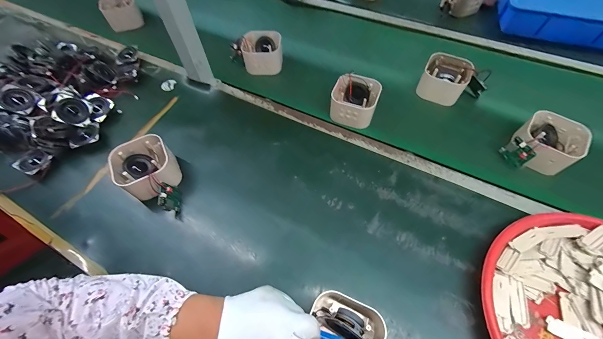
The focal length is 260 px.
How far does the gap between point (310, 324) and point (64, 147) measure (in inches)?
21.40

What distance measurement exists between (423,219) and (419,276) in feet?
0.299

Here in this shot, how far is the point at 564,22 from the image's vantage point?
605mm

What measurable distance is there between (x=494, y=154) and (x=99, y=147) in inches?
29.69

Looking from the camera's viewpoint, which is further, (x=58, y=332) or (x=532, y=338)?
(x=532, y=338)

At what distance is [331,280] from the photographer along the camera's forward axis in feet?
1.271

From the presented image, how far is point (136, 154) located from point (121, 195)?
7.6 cm

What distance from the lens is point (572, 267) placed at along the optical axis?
0.355 m

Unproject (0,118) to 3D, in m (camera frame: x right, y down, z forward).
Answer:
(-0.596, -0.102, 0.511)

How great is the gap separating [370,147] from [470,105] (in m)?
0.254

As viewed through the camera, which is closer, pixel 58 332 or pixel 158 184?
pixel 58 332

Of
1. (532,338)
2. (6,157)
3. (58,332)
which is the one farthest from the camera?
(6,157)

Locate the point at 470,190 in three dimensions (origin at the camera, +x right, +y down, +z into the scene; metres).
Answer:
(0.288, 0.036, 0.439)

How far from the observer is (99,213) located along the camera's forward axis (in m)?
0.446

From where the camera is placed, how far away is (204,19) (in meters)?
0.760

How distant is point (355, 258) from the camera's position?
397 millimetres

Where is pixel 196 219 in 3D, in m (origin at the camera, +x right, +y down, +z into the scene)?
(-0.174, 0.083, 0.430)

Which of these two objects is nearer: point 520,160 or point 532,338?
point 532,338

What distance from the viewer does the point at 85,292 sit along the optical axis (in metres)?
0.299

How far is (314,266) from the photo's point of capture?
39.7 cm

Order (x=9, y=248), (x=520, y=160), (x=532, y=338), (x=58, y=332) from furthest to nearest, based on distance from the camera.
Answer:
(x=9, y=248) > (x=520, y=160) > (x=532, y=338) > (x=58, y=332)

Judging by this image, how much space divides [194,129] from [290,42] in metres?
0.387

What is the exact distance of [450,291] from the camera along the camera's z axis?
1.194ft
